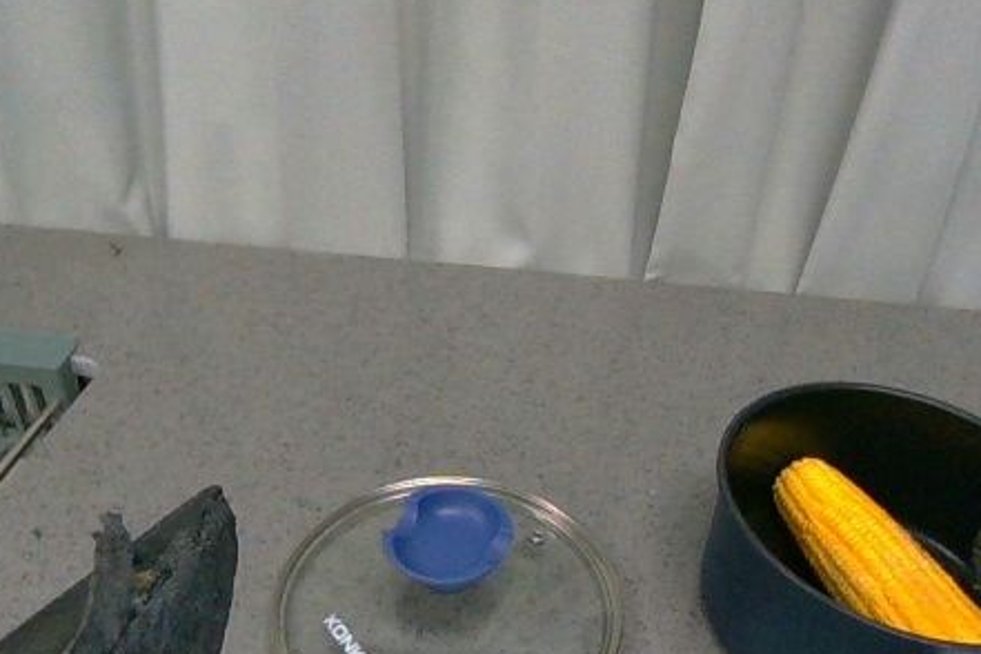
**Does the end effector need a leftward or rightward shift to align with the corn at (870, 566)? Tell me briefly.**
To bring the tool in line with the corn at (870, 566), nudge it right.

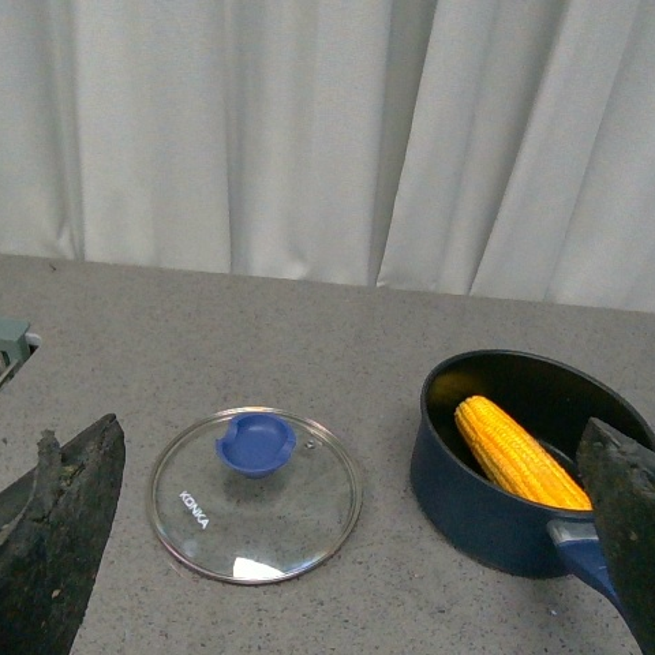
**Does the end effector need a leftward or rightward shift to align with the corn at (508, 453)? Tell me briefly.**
To bring the tool in line with the corn at (508, 453), nudge it right.

